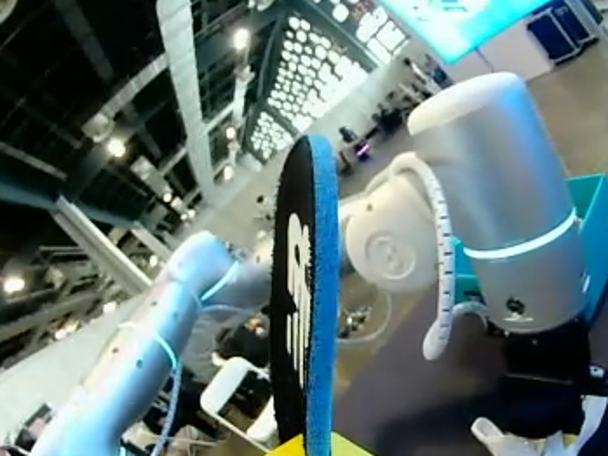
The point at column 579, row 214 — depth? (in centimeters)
64.3cm

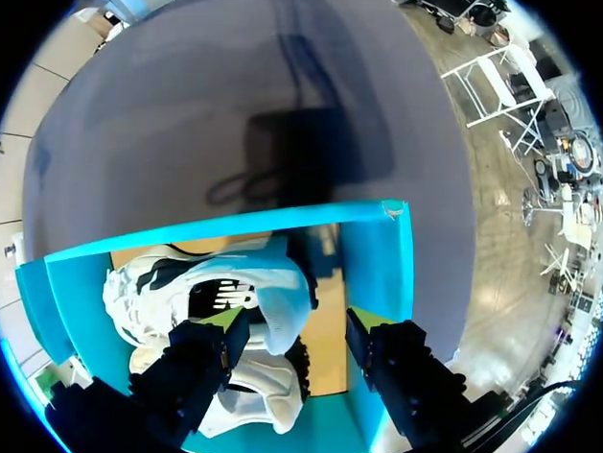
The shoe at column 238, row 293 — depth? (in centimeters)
18.1cm

